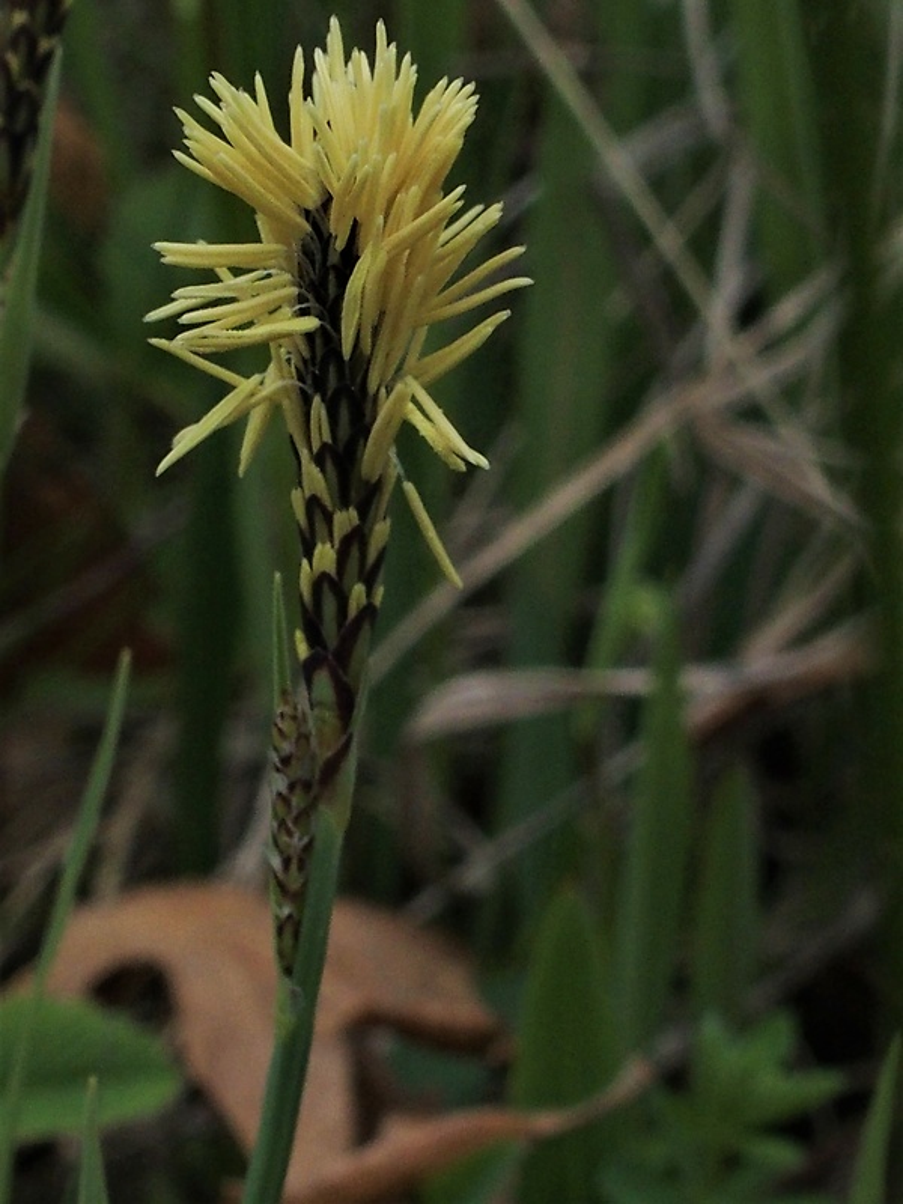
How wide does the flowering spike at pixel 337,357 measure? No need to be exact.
Approximately 1 centimetre.
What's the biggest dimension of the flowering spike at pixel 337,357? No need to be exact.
About 3 centimetres.
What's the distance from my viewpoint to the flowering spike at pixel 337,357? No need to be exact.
Around 8 centimetres.
